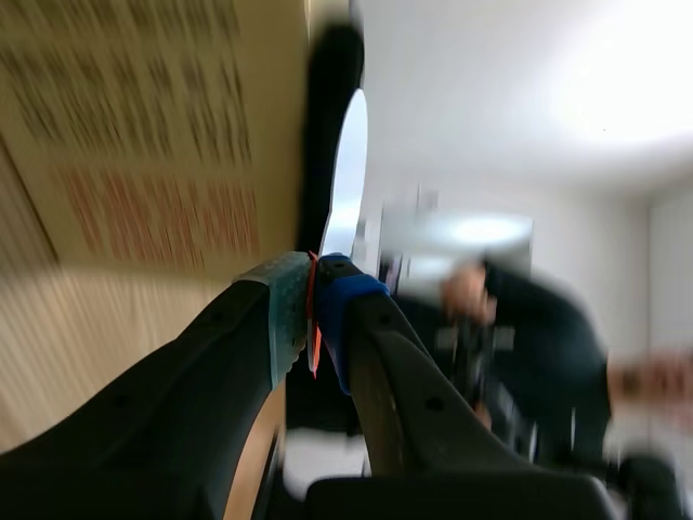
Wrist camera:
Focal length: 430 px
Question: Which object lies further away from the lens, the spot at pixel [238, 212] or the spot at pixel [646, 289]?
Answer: The spot at pixel [646, 289].

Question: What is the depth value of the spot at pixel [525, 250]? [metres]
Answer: 2.48 metres.

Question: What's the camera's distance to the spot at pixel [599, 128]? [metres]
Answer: 1.83 metres.

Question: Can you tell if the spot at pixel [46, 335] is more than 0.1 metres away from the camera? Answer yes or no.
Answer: Yes.

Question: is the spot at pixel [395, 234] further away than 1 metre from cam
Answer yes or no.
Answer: Yes.

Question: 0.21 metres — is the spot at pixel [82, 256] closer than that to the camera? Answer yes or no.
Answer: Yes.

